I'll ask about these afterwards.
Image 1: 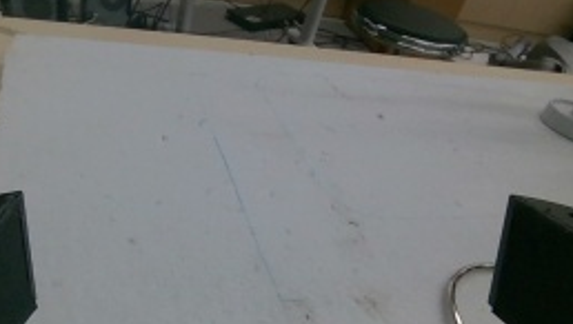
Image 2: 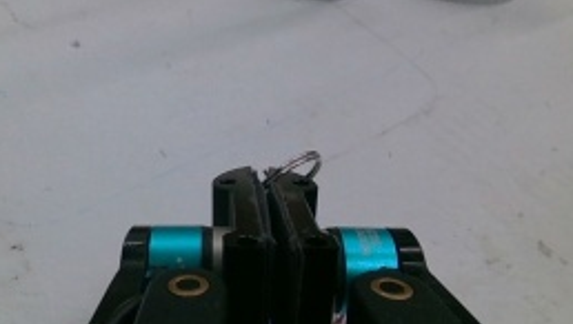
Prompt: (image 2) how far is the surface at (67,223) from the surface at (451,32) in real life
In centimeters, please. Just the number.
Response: 31.5

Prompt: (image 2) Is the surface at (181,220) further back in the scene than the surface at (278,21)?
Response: no

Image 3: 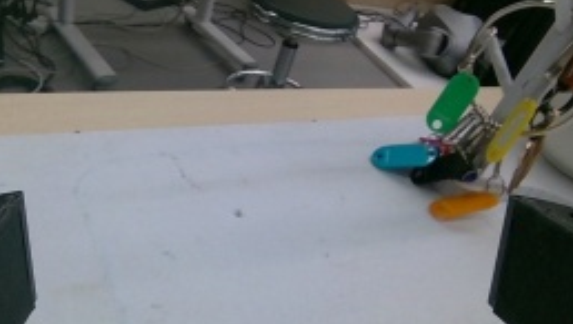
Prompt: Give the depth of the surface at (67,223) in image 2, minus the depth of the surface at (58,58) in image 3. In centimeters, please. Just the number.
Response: -134.7

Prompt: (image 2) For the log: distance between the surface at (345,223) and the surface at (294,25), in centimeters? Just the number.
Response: 16.5

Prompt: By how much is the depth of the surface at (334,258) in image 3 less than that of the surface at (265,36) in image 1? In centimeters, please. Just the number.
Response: 197.8

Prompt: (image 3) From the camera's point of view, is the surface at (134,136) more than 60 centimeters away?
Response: no

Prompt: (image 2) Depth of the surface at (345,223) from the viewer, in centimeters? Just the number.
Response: 24.2

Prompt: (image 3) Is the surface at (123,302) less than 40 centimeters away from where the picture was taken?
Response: yes

